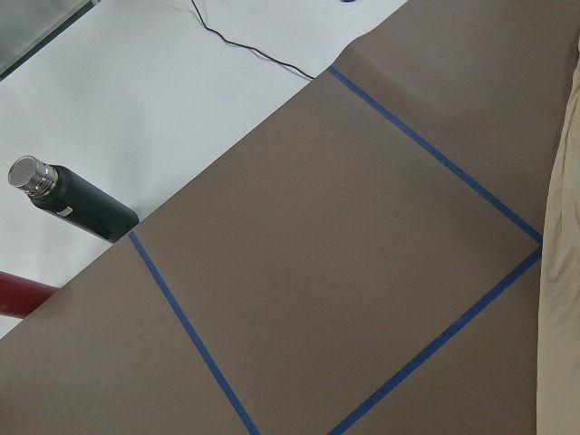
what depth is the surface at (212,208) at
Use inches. Its depth is about 24.6 inches.
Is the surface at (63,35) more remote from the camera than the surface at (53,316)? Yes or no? Yes
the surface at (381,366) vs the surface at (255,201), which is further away I think the surface at (255,201).
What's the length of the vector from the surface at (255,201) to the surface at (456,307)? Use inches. Approximately 11.8 inches.
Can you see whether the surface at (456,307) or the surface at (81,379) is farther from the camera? Probably the surface at (81,379).
